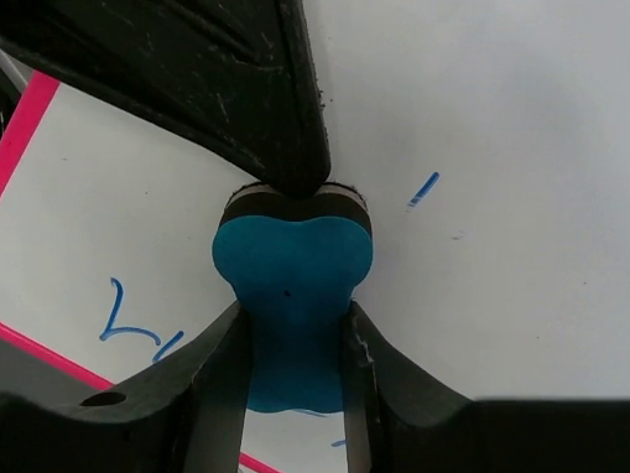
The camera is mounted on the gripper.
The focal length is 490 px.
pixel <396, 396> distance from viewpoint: 7.6 cm
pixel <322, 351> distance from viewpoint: 13.0 cm
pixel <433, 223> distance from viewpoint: 13.8 cm
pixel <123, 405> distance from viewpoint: 7.0 cm
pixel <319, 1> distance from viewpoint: 11.3 cm
